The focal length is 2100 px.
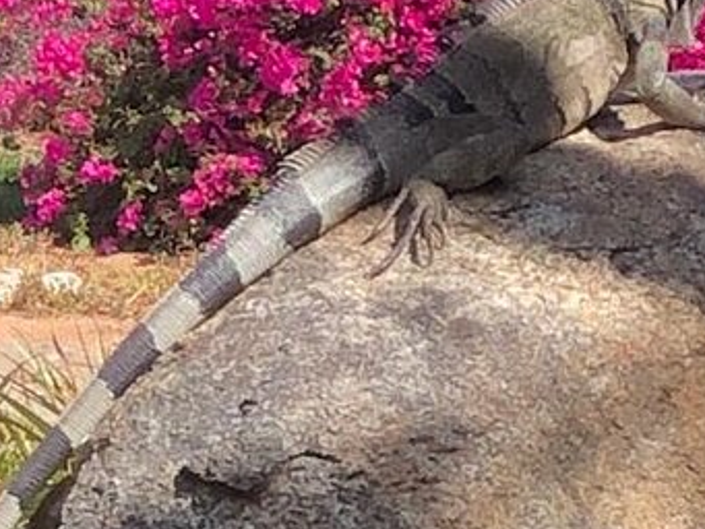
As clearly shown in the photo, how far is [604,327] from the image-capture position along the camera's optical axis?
10.7ft

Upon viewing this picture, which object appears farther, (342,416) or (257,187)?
(257,187)

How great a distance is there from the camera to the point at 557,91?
3.98 m

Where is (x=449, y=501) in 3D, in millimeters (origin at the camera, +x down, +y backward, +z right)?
(335, -2983, 138)

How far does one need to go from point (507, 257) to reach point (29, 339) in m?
4.84

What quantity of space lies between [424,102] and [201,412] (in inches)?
41.5

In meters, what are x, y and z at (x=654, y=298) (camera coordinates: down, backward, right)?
(0.05, -3.32, 0.48)

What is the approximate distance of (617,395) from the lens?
3.17 metres

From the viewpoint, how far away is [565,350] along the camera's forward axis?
319 centimetres

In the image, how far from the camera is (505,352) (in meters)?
3.16

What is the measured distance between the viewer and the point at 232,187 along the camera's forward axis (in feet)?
29.8

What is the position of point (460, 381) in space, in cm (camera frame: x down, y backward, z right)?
(17, -309, 16)

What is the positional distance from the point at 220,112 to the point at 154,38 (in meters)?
0.66

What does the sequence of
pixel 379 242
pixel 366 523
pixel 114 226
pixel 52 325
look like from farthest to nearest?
pixel 114 226, pixel 52 325, pixel 379 242, pixel 366 523

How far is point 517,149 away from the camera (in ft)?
12.5

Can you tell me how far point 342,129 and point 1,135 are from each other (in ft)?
29.7

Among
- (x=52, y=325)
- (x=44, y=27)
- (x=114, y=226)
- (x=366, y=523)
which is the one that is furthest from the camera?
(x=44, y=27)

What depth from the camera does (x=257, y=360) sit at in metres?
3.14

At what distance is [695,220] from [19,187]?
25.3 ft

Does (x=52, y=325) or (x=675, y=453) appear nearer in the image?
(x=675, y=453)

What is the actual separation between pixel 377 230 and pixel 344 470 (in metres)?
0.68

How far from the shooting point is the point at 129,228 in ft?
31.2
